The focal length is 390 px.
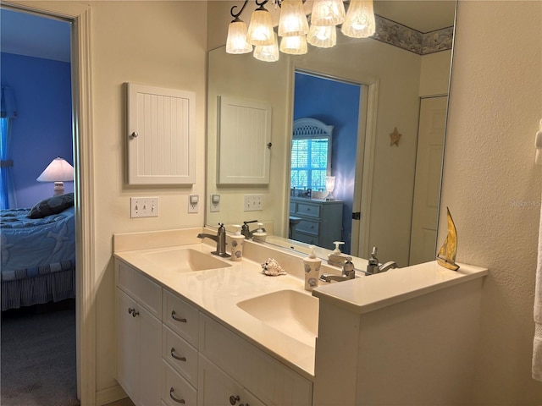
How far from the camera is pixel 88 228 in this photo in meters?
2.07

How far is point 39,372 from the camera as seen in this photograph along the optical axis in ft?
8.13

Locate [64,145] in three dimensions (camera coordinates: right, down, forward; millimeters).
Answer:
(-2782, -783, 5324)

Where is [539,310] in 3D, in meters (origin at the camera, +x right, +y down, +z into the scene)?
(0.65, 0.26, 0.95)

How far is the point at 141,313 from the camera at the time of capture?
6.16ft

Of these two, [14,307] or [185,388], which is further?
[14,307]

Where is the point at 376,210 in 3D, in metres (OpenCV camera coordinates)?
(0.42, 0.03, 1.57)

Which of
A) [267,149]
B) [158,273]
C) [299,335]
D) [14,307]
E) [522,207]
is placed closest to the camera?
[522,207]

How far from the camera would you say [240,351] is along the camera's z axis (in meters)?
1.18

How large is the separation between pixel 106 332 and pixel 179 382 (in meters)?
0.86

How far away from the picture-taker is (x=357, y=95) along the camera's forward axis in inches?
64.5

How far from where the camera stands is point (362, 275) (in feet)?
4.97

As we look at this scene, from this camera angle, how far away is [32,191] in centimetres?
513

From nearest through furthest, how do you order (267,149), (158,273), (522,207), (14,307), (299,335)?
(522,207) < (299,335) < (158,273) < (267,149) < (14,307)

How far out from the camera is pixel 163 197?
230 cm

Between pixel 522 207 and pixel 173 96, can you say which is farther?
pixel 173 96

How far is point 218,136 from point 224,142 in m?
0.06

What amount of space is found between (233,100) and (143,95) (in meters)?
0.51

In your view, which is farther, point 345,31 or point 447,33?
point 345,31

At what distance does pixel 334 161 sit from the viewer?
1747mm

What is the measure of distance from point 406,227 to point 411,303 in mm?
499

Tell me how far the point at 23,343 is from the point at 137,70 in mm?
2155

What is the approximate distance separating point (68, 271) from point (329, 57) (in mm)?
2860
